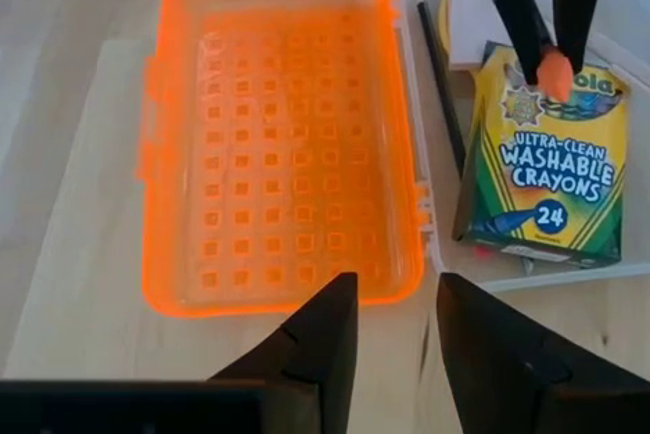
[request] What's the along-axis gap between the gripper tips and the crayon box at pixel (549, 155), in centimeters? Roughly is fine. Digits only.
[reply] 11
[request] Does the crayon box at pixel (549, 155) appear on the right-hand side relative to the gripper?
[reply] Yes
